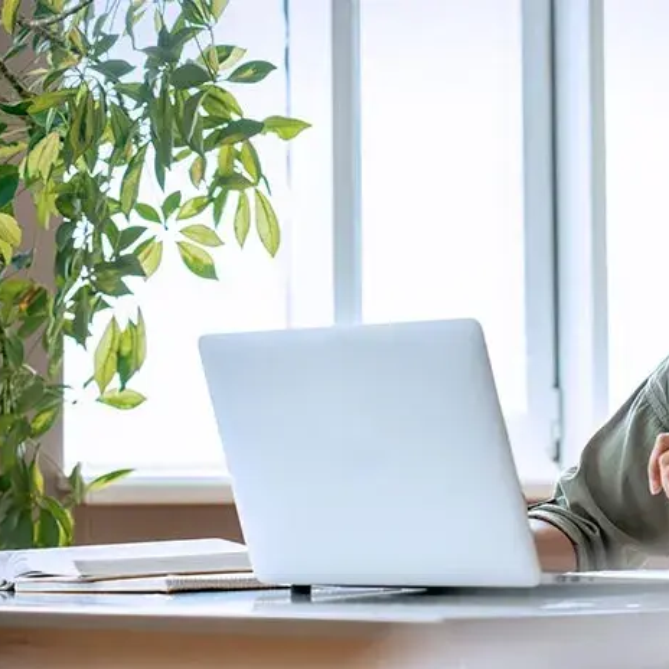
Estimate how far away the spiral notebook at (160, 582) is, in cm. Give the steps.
Opposite edges: (12, 587), (259, 581)
Physical span ≈ 22.5 cm
Span in the image = √((259 − 12)² + (587 − 581)²) = 247 px
Focal length ≈ 2850 px
Depth = focal length × physical span ÷ span in the image = 2850 × 22.5 ÷ 247 = 259.6 cm
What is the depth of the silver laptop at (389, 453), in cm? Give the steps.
Opposite edges: (199, 339), (539, 581)
Physical span ≈ 35.8 cm
Span in the image = √((539 − 199)² + (581 − 339)²) = 417 px
Depth = focal length × physical span ÷ span in the image = 2850 × 35.8 ÷ 417 = 244.7 cm
